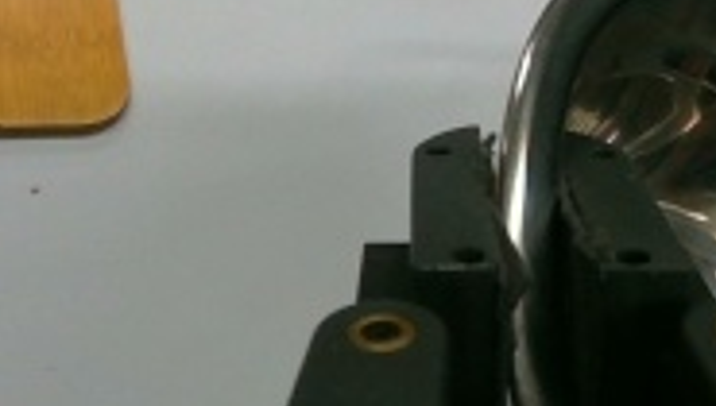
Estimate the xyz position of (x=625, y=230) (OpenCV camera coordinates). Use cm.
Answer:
(2.7, 0.3, 8.2)

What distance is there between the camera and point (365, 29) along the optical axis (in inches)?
10.58

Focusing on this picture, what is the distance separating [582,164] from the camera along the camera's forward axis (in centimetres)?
9.8

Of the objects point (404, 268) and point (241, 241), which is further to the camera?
point (241, 241)

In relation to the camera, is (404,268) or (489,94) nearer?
(404,268)

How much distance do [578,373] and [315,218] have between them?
0.146 metres

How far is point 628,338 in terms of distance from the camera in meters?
0.076

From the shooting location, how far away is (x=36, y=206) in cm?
20.3

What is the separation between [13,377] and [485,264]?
0.444 feet

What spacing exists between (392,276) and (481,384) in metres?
0.014

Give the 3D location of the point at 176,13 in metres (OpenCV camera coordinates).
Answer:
(-0.053, -0.056, 0.248)

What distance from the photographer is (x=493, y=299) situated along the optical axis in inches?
3.05

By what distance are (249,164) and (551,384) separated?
0.154 m

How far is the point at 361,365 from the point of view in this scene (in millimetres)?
68

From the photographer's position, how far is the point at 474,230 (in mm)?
84

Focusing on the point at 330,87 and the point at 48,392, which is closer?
the point at 48,392

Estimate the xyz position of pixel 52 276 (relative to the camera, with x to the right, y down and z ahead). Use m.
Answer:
(-0.067, 0.016, 0.195)

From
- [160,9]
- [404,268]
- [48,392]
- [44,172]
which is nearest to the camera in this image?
[404,268]

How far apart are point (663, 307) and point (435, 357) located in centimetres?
2.3

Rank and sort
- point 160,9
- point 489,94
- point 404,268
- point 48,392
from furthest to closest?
point 489,94 → point 160,9 → point 48,392 → point 404,268

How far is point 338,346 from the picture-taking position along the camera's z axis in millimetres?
71

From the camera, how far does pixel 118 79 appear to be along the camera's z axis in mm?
224
